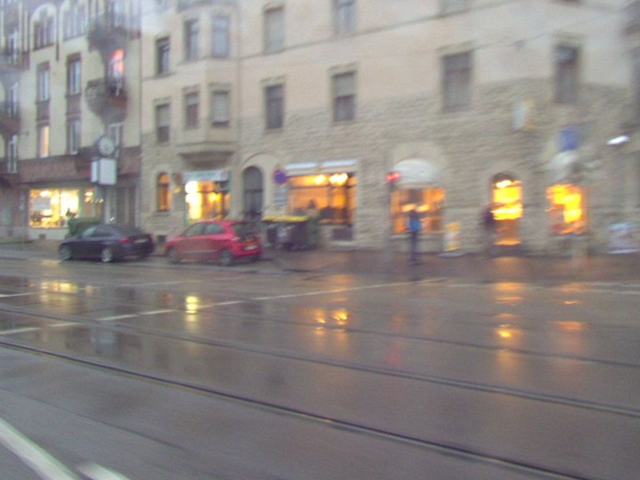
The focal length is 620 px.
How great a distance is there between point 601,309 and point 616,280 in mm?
5793

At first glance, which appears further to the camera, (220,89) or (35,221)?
(35,221)

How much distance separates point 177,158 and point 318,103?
9.17 metres

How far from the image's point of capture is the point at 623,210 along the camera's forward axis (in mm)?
21902

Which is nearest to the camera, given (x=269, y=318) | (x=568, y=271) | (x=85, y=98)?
(x=568, y=271)

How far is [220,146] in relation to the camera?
94.0ft

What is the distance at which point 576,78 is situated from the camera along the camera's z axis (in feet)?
70.2

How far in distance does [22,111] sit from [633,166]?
3636cm

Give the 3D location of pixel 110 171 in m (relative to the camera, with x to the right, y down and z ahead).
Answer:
(-9.47, -3.02, 28.18)

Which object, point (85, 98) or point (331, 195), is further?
point (85, 98)

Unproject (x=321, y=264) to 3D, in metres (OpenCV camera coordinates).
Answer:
(0.06, 0.77, 20.08)

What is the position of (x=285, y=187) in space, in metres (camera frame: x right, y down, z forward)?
(-1.26, -1.84, 22.30)

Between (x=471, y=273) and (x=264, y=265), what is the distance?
7.36m

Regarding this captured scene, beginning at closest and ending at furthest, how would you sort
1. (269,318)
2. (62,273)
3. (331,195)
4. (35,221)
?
(62,273) → (269,318) → (331,195) → (35,221)

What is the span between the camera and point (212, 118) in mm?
28609

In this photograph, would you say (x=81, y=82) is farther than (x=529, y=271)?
Yes

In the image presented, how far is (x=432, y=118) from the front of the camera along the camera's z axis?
2267 cm

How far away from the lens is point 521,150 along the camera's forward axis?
2074 cm

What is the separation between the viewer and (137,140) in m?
33.3

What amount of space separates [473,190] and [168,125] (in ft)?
56.5

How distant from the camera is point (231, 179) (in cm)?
2893

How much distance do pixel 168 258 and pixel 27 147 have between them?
2335 centimetres

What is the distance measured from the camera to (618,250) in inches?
858
